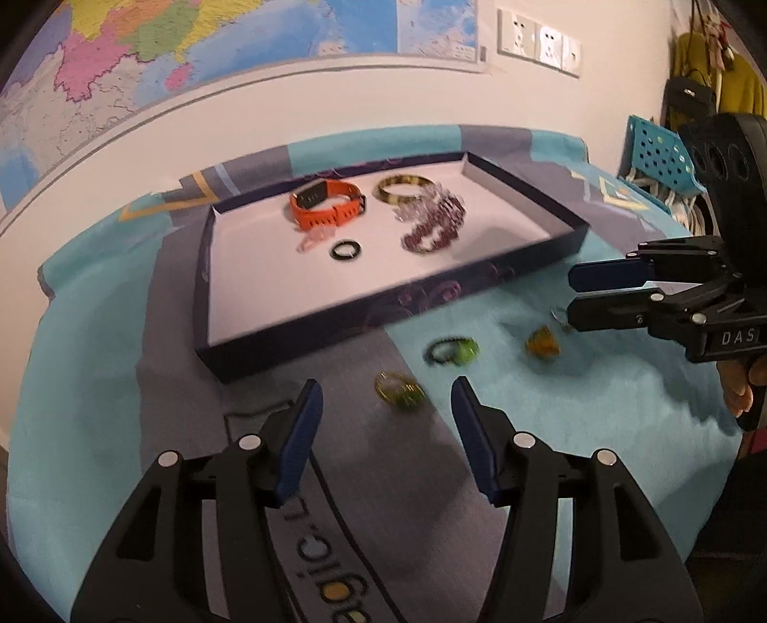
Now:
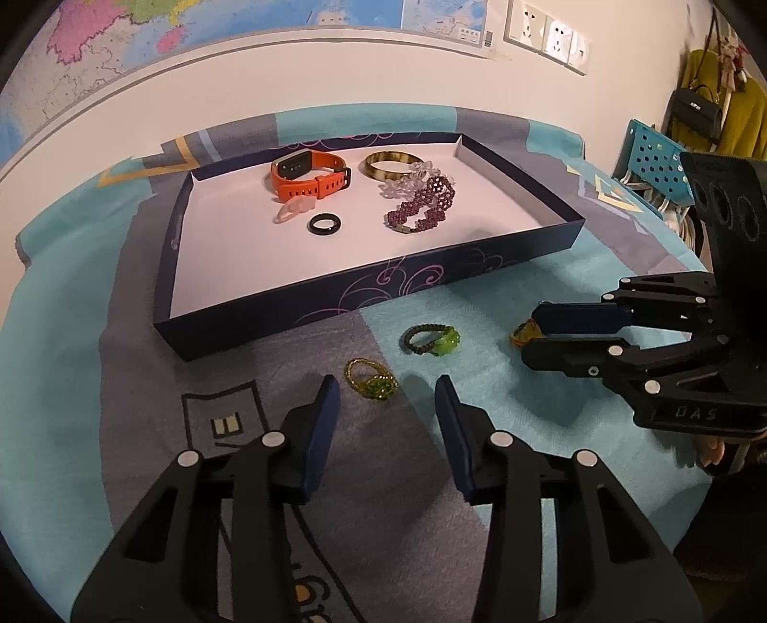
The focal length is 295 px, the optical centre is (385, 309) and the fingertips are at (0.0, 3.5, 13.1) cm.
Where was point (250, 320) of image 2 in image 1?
[283, 343]
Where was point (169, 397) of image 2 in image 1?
[210, 417]
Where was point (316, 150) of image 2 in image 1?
[330, 179]
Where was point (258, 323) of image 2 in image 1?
[290, 345]
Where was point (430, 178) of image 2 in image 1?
[441, 199]
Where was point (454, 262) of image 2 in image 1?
[469, 278]
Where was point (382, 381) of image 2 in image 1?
[409, 391]
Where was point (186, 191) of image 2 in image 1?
[210, 225]
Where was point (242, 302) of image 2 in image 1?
[274, 326]
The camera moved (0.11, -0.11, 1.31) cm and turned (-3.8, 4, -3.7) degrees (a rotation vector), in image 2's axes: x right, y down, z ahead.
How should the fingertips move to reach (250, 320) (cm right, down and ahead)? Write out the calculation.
Match in image 1: (283, 343)
Lens distortion: too large to triangulate
Depth: about 12.6 cm
Right of the camera: about -6.2 cm
Down from the camera: about 0.5 cm
From the fingertips = (right, down, depth) - fingertips = (-6.2, 0.5, 12.6) - (0.0, 3.5, 13.1) = (-6.2, -3.0, -0.5) cm
Between the fingers? no
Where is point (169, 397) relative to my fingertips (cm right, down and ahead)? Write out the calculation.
Match in image 1: (210, 417)
Lens distortion: too large to triangulate
Depth: about 11.1 cm
Right of the camera: about -10.6 cm
Down from the camera: about 4.3 cm
From the fingertips = (right, down, depth) - fingertips = (-10.6, 4.3, 11.1) - (0.0, 3.5, 13.1) = (-10.6, 0.8, -2.0) cm
Between the fingers? no
